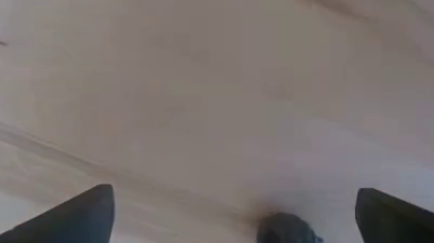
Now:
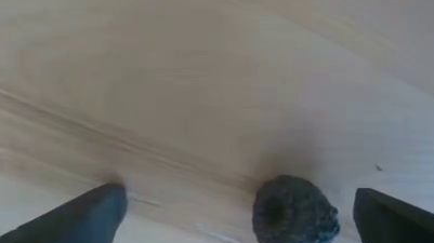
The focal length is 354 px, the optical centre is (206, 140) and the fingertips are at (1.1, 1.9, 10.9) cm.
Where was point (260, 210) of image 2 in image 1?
[261, 239]
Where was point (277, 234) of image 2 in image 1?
out of view
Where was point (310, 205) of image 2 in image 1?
[299, 236]
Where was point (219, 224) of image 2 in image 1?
out of view
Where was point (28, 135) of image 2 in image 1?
[84, 183]
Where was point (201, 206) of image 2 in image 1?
[215, 237]
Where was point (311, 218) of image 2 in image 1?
out of view
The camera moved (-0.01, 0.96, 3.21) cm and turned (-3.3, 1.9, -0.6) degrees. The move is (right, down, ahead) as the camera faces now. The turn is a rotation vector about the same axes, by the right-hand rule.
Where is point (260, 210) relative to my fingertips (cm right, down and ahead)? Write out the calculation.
In image 1: (261, 239)
Lens distortion: small
With the camera's turn undone = (261, 239) rotated by (3.3, -1.9, 0.6) degrees = (247, 217)
Disparity in x = 247 - 260 = -13 px
Pixels from centre = 247 - 206 = 41 px
Depth = (focal length * move right - pixels from centre * move ahead) / disparity = (354 * (-0.01) - 41 * 3.21) / (-13) = (-3.54 - 131.61) / (-13) = -135.15 / (-13) = 10.4 cm
Right of the camera = (x - centre x) * depth / focal length = (260 - 206) * 10.4 / 354 = 1.6 cm
Down from the camera = (y - centre y) * depth / focal length = (210 - 140) * 10.4 / 354 = 2.1 cm
Offset = (right, down, depth) - fingertips = (1.6, 2.1, 10.4) - (1.1, 1.9, 10.9) = (0.5, 0.2, -0.5) cm
Is that point where the fingertips would close? yes
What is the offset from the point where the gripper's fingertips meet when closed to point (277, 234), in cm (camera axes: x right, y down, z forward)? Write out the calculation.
In image 1: out of view, so can't triangulate
Estimated depth: about 10.4 cm
Right of the camera = (x - centre x) * depth / focal length = (277 - 206) * 10.4 / 354 = 2.1 cm
Down from the camera = (y - centre y) * depth / focal length = (234 - 140) * 10.4 / 354 = 2.8 cm
Offset = (right, down, depth) - fingertips = (2.1, 2.8, 10.4) - (1.1, 1.9, 10.9) = (1.0, 0.9, -0.5) cm
Is that point where the fingertips would close? yes
